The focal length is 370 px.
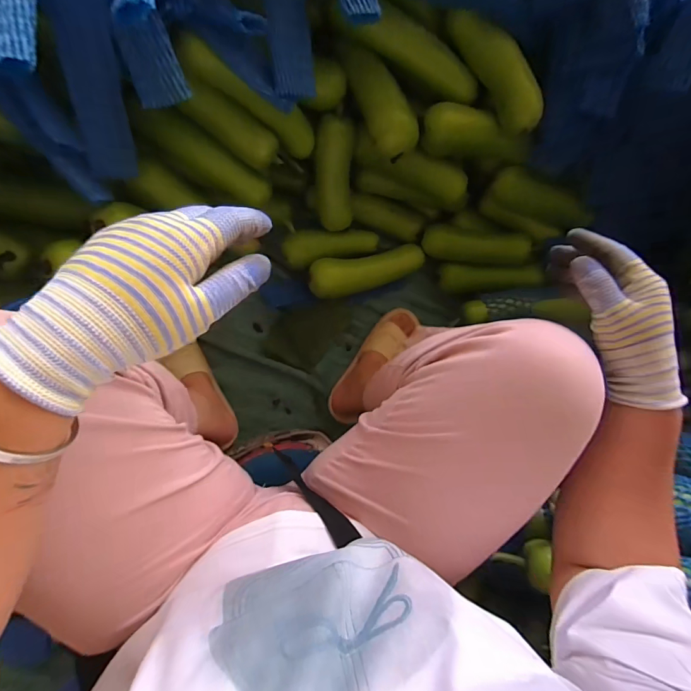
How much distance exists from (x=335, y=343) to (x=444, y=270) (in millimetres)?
255

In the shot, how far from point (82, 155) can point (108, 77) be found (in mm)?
92

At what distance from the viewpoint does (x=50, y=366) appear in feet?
0.567

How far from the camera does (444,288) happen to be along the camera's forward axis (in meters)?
0.744

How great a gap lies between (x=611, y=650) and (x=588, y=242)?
308 millimetres

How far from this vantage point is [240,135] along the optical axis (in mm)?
527

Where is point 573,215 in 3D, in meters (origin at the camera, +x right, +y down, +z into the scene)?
(0.416, -0.238, 0.680)

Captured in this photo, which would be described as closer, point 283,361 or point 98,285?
point 98,285

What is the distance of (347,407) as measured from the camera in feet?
2.058

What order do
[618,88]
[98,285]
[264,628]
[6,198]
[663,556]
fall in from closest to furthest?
[98,285], [264,628], [663,556], [618,88], [6,198]

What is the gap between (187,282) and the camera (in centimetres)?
20.5

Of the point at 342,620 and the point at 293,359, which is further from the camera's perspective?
the point at 293,359

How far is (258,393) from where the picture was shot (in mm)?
709

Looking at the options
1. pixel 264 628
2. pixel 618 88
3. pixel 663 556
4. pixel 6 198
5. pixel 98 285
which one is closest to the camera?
pixel 98 285

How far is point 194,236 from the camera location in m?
0.209

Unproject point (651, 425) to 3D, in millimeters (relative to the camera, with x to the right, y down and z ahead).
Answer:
(252, 66, 306)

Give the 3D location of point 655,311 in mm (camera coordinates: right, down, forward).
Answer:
(253, -28, 304)

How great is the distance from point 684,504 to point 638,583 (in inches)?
10.85

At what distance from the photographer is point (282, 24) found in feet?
1.438

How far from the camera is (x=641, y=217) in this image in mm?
672

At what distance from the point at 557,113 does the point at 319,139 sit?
1.134ft

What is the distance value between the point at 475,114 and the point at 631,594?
0.592m

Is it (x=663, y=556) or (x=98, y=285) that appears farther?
(x=663, y=556)
